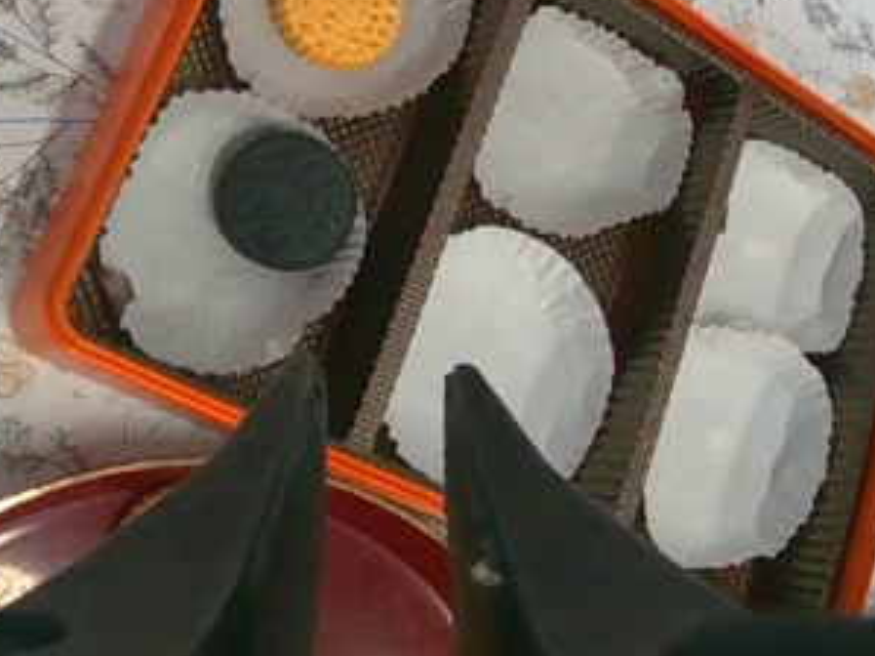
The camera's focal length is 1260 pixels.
<question>To reach the paper cup @ x=507, y=320, does the black cookie @ x=285, y=188 need to go left or right, judging by the image?</question>
<answer>Right.</answer>
<question>Does the black cookie @ x=285, y=188 measure wider than 2.9 cm? Return a boolean.</question>
<answer>True</answer>
<question>If someone slid the black cookie @ x=285, y=188 over to the paper cup @ x=507, y=320, would it travel up or down in the frame?</question>
<answer>Down.</answer>
